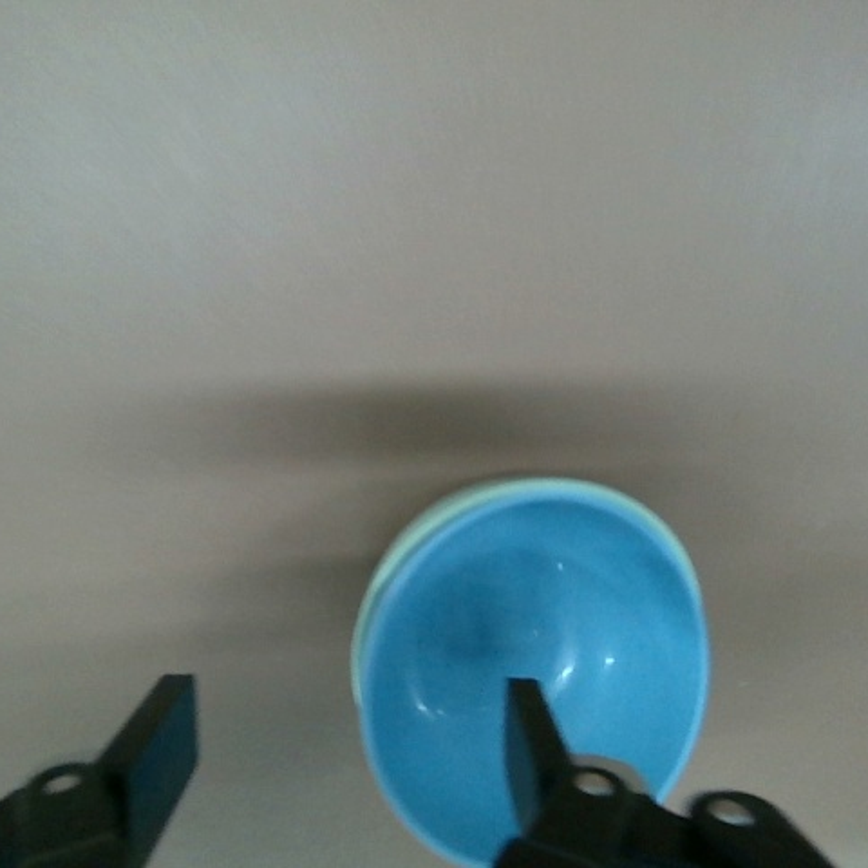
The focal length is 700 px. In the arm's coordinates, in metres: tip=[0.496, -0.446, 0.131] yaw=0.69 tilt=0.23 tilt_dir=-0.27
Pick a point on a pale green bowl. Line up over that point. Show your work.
Pale green bowl: at (367, 606)
Where the gripper would land: (325, 502)
Offset right in the picture ≈ 0.012 m
Offset up in the picture ≈ -0.023 m
Picture right, in the arm's axes = (cos(yaw), sin(yaw)) = (cos(0.69), sin(0.69)) = (0.771, 0.637)
Picture up, in the arm's axes = (-sin(yaw), cos(yaw)) = (-0.637, 0.771)
Move = offset right × picture right + offset up × picture up = 0.012 × (0.771, 0.637) + (-0.023) × (-0.637, 0.771) = (0.024, -0.010) m
Target = tip + move = (0.496, -0.446) + (0.024, -0.010) = (0.520, -0.456) m
Distance to move = √(0.024² + (-0.010)²) = 0.026 m
Lined up to begin with (within 0.02 m)? 0.026 ≥ 0.02, so no
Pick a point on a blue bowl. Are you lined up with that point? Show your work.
Blue bowl: at (534, 633)
Where the gripper would land: (325, 502)
Offset right in the picture ≈ 0.082 m
Offset up in the picture ≈ -0.052 m
Picture right, in the arm's axes = (cos(yaw), sin(yaw)) = (cos(0.69), sin(0.69)) = (0.771, 0.637)
Picture up, in the arm's axes = (-sin(yaw), cos(yaw)) = (-0.637, 0.771)
Move = offset right × picture right + offset up × picture up = 0.082 × (0.771, 0.637) + (-0.052) × (-0.637, 0.771) = (0.096, 0.012) m
Target = tip + move = (0.496, -0.446) + (0.096, 0.012) = (0.592, -0.434) m
Distance to move = √(0.096² + 0.012²) = 0.097 m
Lined up (within 0.02 m)? 0.097 ≥ 0.02, so no
